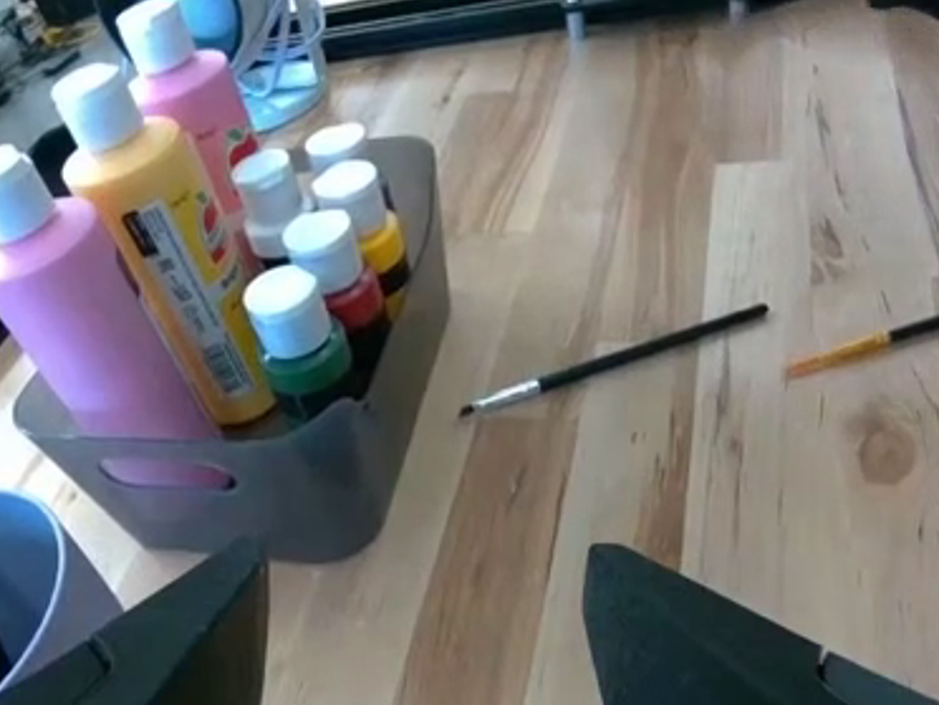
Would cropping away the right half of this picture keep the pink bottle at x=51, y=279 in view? yes
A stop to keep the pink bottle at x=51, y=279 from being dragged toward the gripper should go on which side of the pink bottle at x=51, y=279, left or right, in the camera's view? right
